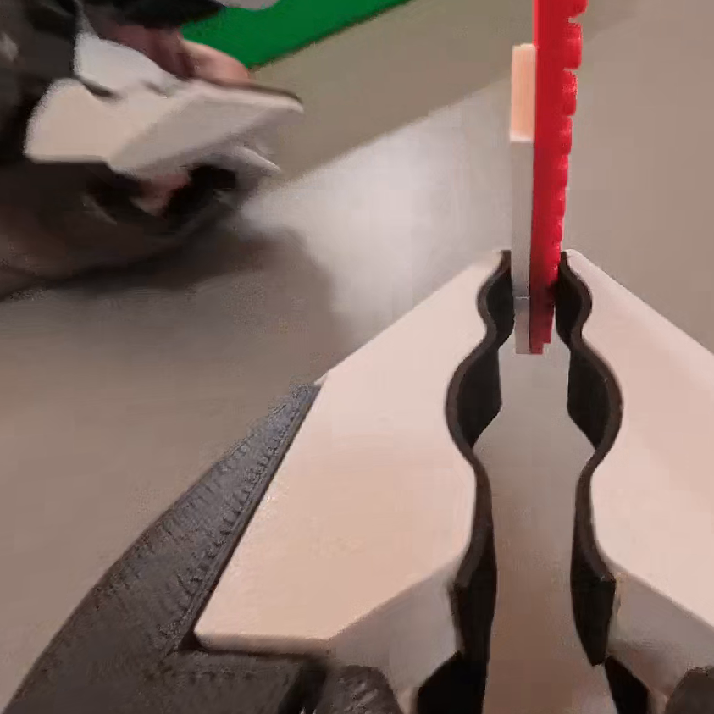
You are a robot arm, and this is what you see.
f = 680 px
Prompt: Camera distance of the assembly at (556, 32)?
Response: 6.9 cm

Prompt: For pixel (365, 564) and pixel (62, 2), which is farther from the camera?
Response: pixel (62, 2)

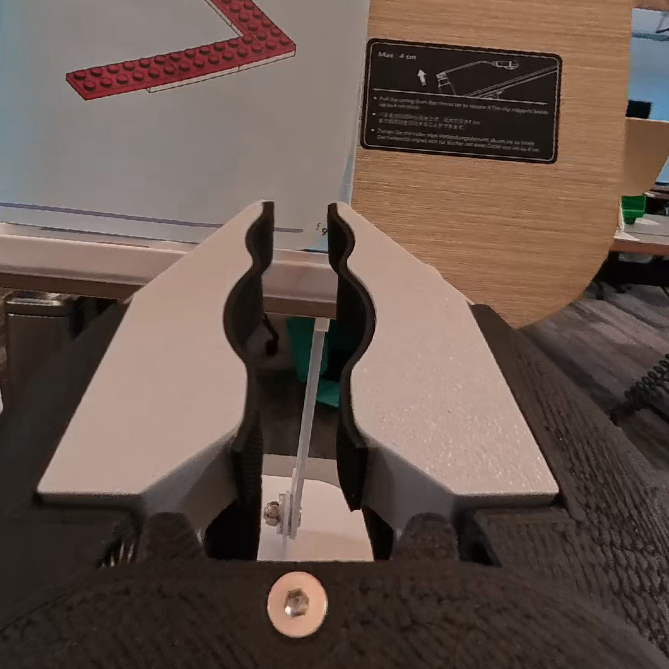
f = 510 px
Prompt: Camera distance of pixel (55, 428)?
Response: 7.3 cm

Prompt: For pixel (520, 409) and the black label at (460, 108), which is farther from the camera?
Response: the black label at (460, 108)

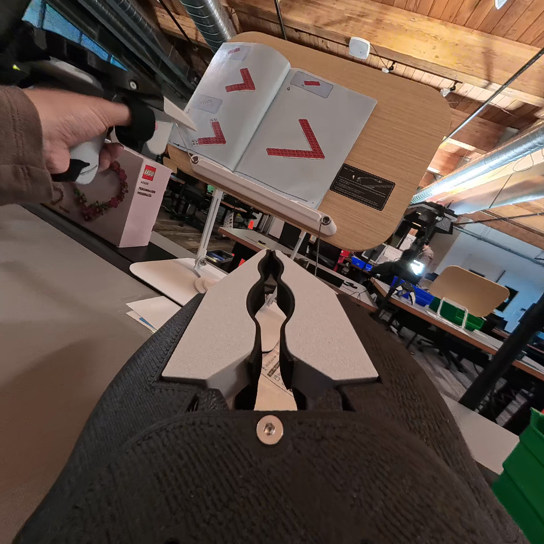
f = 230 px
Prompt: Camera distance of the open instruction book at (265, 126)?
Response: 30.8 cm

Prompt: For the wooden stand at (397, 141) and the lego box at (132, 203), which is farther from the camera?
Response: the lego box

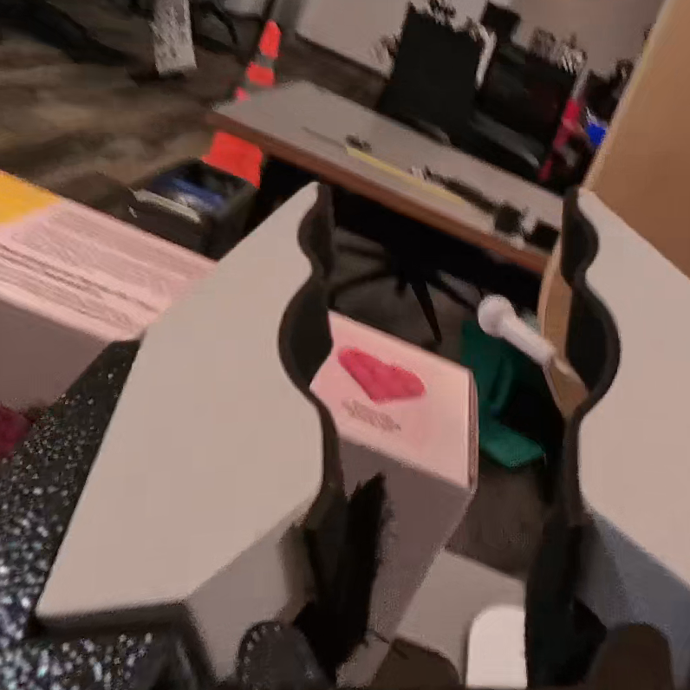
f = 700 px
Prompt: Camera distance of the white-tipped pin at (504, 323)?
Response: 21.5 cm

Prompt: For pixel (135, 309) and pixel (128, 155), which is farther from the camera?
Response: pixel (128, 155)

